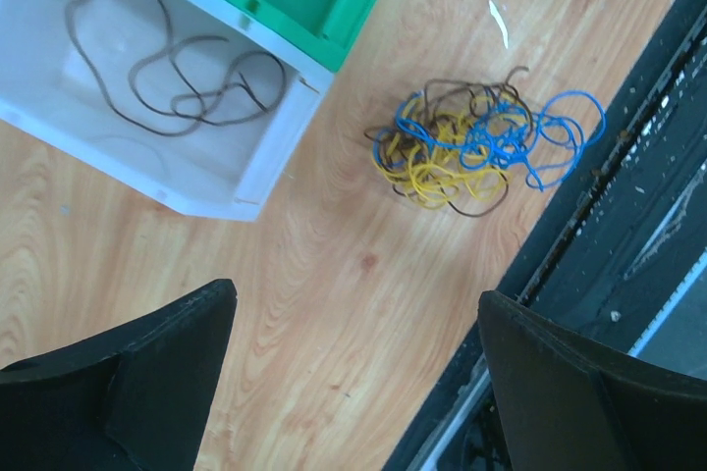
1. Must the end effector translate rightward to align with the white bin located at (x=206, y=172)?
No
2. From the tips of the fingers, how far forward along the approach axis is the white bin located at (x=206, y=172)? (Unit: m) Number only.
0.164
